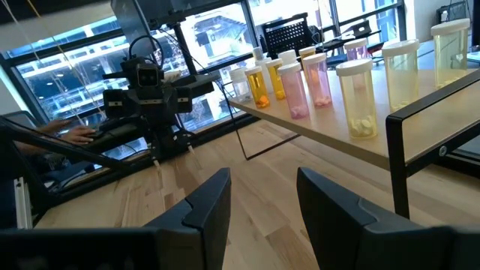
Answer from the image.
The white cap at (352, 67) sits 18.8cm from the camera.
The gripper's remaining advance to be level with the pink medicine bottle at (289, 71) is 18.6cm.
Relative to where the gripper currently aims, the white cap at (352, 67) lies 7.3cm right and 3.8cm up.
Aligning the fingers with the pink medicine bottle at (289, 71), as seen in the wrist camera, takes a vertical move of 2.6cm up.
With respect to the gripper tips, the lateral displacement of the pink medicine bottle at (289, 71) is 3.9cm right.
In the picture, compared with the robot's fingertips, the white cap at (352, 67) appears higher.
